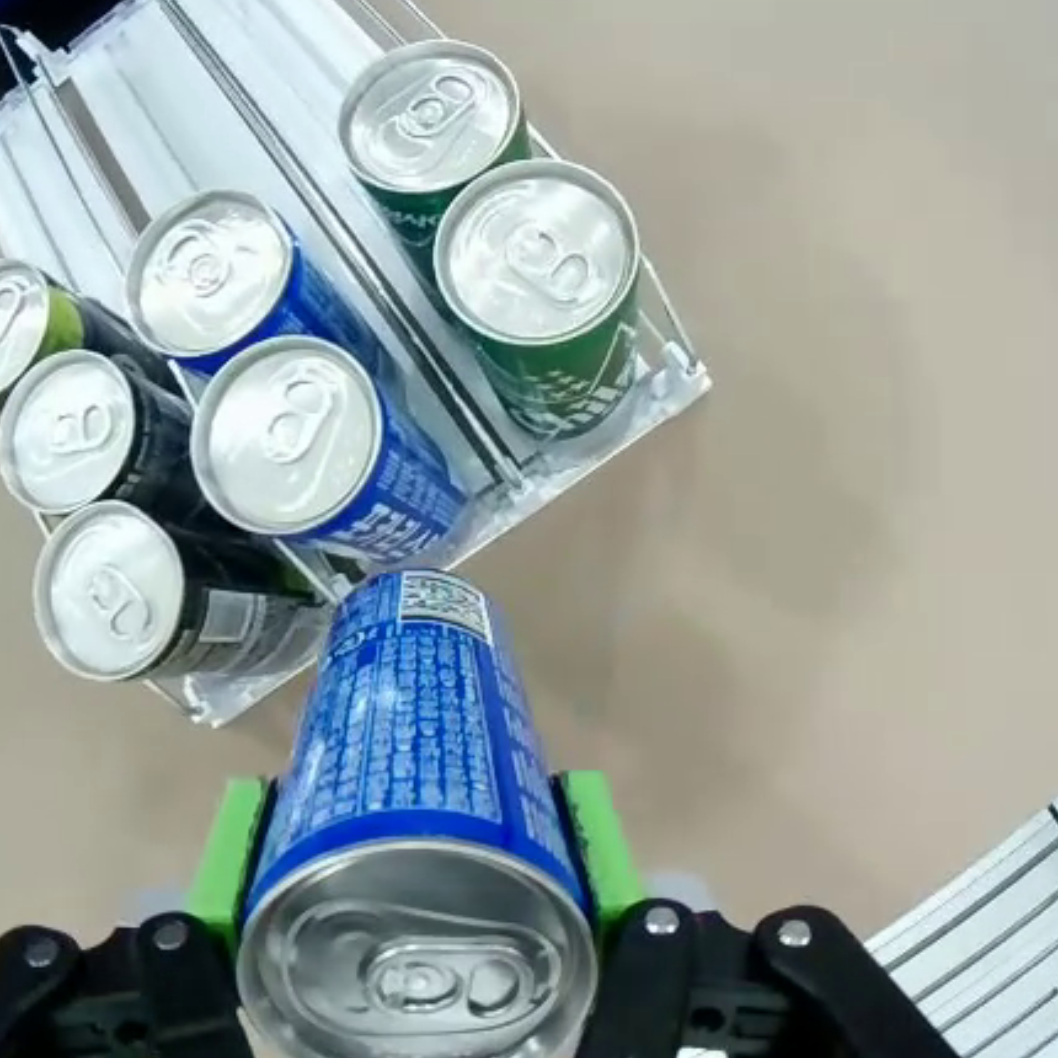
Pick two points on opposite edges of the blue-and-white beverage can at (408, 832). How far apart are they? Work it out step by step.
True span ≈ 4.5 cm
Opposite edges: (266, 832), (564, 832)
Apparent span = 564 − 266 = 298 px
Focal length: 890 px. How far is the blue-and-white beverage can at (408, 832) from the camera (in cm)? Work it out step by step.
Depth = focal length × true span / apparent span = 890 × 4.5 / 298 = 13.4 cm
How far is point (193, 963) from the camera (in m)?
0.105
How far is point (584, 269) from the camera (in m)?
0.213
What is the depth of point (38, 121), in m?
0.433
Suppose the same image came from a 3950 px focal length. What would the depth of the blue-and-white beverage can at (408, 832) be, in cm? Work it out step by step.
Depth = focal length × true span / apparent span = 3950 × 4.5 / 298 = 59.6 cm
